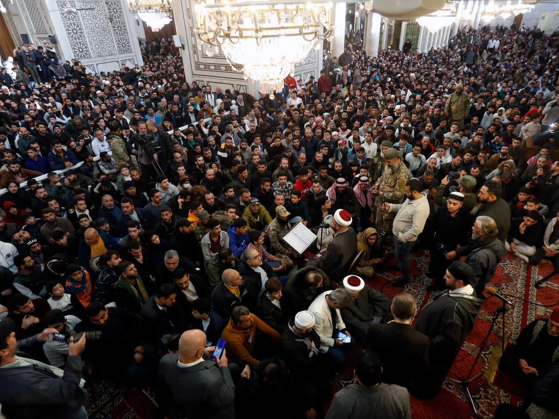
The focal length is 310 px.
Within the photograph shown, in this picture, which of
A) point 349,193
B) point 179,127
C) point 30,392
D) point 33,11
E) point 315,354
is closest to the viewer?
point 30,392

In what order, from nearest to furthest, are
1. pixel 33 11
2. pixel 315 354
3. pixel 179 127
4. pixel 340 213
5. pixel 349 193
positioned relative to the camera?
pixel 315 354, pixel 340 213, pixel 349 193, pixel 179 127, pixel 33 11

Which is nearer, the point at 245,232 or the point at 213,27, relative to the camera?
the point at 213,27

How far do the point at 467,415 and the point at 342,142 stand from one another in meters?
4.35

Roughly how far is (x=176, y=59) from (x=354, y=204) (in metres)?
16.8

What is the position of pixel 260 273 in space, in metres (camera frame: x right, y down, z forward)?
(-0.20, 0.67, 3.20)

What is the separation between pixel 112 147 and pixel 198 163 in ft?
6.18

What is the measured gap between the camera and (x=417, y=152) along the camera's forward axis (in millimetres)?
5518

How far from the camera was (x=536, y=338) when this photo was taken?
8.76 ft

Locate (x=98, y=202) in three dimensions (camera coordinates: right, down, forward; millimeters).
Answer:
(-2964, -123, 5015)

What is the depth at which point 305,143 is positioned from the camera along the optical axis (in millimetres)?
6453

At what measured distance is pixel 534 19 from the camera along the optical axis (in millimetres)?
28017

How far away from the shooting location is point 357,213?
4496 mm

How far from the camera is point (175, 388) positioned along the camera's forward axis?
2.09 m

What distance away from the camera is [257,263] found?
3.10 m

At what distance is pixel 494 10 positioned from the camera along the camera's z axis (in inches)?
569

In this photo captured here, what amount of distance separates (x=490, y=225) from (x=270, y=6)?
2.71 metres

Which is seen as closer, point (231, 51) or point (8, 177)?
point (231, 51)

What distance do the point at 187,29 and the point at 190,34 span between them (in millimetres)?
176

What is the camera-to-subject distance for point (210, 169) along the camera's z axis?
5121mm

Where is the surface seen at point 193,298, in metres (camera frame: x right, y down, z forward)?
(-0.87, 0.90, 3.09)

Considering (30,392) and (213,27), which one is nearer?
(30,392)

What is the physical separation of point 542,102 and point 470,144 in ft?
14.3
